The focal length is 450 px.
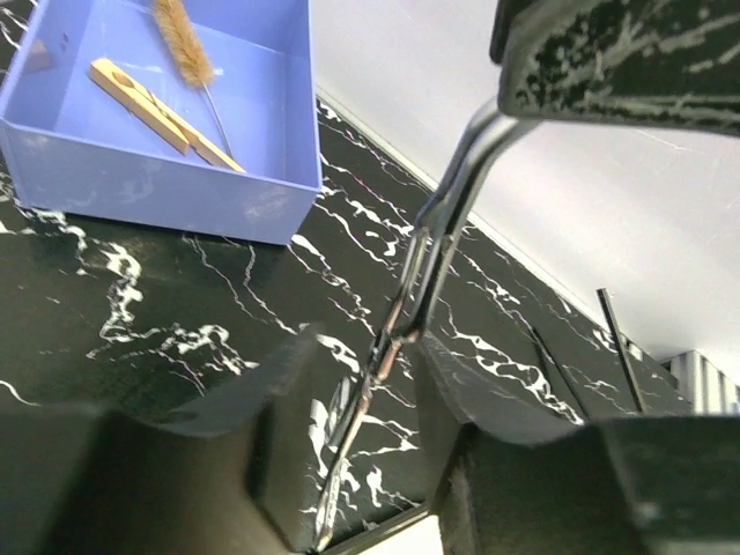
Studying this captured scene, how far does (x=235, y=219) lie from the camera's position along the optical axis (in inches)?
11.87

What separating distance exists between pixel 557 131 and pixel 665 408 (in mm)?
301

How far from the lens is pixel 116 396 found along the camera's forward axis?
246 millimetres

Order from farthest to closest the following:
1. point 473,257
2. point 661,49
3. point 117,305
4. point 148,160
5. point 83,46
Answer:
point 473,257, point 83,46, point 117,305, point 148,160, point 661,49

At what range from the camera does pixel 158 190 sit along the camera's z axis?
10.54 inches

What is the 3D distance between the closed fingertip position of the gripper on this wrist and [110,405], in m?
0.175

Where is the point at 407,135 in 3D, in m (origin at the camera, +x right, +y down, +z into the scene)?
(0.037, -0.149, 0.458)

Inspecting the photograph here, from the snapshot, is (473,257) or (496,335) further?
(473,257)

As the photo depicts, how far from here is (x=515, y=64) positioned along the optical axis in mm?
61

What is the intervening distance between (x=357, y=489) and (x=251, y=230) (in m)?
0.185

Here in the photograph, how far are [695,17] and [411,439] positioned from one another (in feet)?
0.272

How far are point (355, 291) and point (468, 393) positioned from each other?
0.859ft

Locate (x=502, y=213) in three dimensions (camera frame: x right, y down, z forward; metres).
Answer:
(0.137, -0.072, 0.471)

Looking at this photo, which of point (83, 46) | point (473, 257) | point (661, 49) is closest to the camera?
point (661, 49)

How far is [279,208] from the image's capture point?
11.63 inches

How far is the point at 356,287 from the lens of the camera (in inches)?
13.87

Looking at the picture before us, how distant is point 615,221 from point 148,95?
444 millimetres

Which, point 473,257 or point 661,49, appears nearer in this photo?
point 661,49

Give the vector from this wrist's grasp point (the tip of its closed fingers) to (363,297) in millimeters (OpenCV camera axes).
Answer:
(-4, -7, 202)

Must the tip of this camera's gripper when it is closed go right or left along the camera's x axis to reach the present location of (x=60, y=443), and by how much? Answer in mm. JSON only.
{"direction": "left", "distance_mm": 21}

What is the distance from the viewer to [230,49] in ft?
1.325

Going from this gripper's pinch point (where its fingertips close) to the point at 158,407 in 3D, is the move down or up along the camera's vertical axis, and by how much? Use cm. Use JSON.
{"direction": "down", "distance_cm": 5.2}

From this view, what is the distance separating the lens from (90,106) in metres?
0.316

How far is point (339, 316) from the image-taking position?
1.094ft

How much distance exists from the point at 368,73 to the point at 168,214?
0.268 m

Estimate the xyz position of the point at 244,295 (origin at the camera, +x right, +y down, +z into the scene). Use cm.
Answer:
(-8.7, 0.9, 30.8)

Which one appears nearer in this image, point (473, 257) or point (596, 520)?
point (596, 520)
